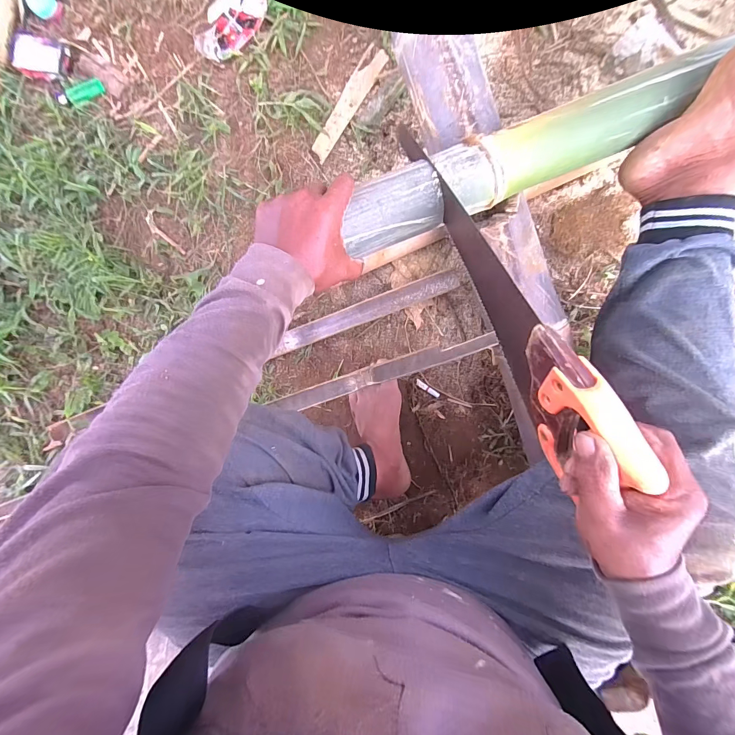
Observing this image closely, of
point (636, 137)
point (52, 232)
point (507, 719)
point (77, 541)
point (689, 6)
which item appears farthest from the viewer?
point (52, 232)

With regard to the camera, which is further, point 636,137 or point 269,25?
point 269,25

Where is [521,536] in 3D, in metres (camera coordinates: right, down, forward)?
(0.167, 0.184, 0.375)

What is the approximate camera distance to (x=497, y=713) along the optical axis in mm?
198

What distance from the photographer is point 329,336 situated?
2.011 ft

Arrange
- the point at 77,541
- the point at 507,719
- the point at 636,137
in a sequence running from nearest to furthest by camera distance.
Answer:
1. the point at 77,541
2. the point at 507,719
3. the point at 636,137

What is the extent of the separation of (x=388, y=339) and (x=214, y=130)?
1.623 feet

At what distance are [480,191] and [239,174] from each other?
46.4 centimetres

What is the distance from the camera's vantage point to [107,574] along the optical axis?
0.565ft

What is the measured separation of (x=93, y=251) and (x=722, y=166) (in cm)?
93.1

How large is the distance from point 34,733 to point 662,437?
1.196ft

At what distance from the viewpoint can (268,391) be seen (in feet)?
2.074

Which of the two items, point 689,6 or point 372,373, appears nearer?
point 372,373

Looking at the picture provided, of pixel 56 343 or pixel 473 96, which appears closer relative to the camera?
pixel 473 96

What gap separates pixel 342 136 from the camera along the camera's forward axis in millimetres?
602

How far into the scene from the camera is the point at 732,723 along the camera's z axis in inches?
8.56

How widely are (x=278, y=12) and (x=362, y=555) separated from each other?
883 mm

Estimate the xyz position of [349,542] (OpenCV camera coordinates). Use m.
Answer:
(-0.020, 0.191, 0.378)

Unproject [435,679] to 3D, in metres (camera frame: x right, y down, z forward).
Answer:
(0.041, 0.189, 0.209)

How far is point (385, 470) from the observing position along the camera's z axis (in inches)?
20.35

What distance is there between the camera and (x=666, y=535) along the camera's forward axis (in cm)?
23.4

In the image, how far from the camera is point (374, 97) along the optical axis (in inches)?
23.45

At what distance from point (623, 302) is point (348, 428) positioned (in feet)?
1.436
